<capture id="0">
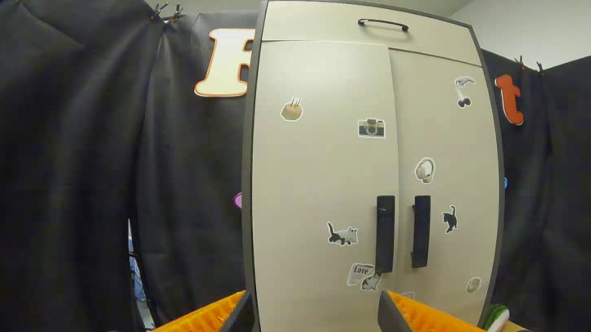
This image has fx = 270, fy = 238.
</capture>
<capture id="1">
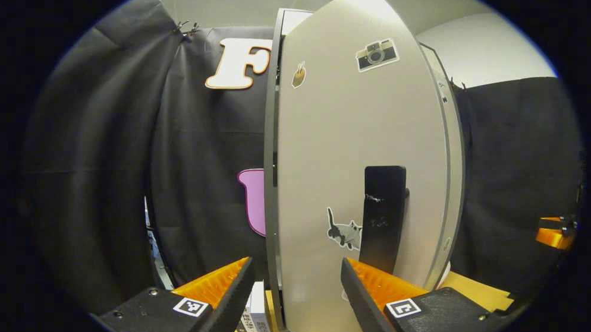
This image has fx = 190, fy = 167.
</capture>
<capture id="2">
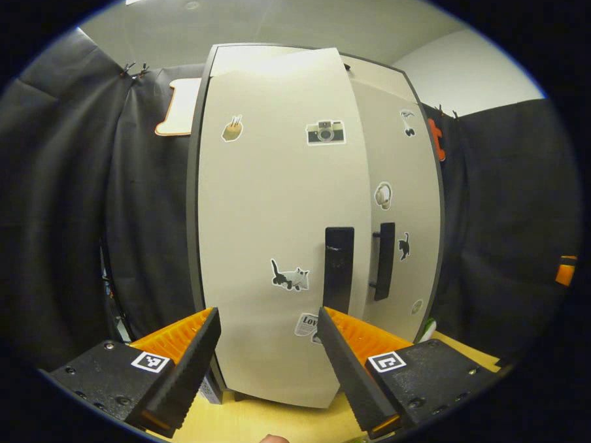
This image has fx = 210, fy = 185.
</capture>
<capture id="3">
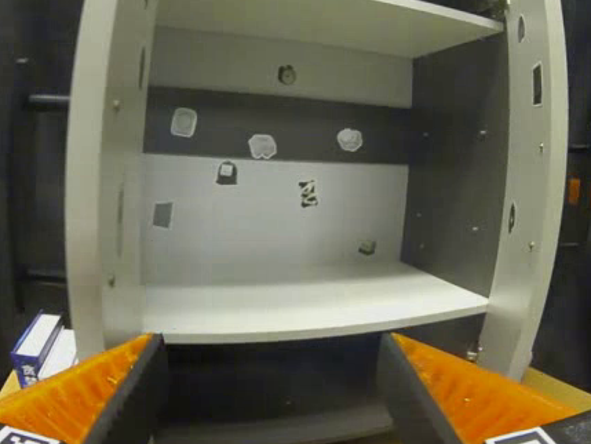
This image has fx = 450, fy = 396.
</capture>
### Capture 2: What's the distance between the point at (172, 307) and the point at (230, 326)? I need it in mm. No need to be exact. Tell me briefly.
roughly 480 millimeters

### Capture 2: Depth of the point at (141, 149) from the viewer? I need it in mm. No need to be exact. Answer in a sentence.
It's roughly 538 millimeters from the lens.

